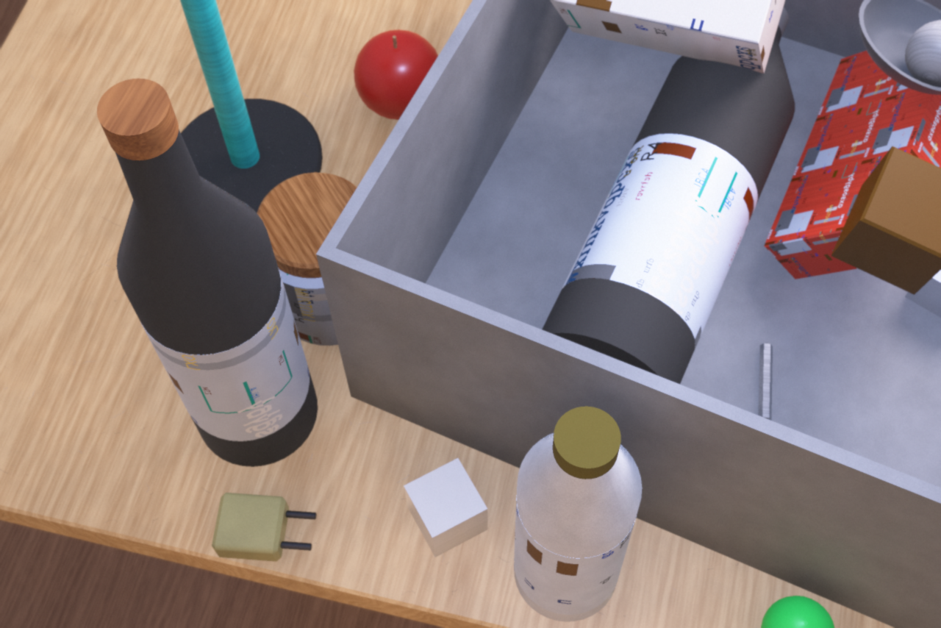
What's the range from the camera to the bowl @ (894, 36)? around 77.5 cm
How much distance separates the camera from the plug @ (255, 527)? around 71.2 cm
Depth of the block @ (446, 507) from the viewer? around 69.8 cm
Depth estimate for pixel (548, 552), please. around 60.3 cm
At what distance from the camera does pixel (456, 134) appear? around 74.8 cm
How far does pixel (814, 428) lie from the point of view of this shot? around 75.3 cm
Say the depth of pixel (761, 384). around 76.1 cm
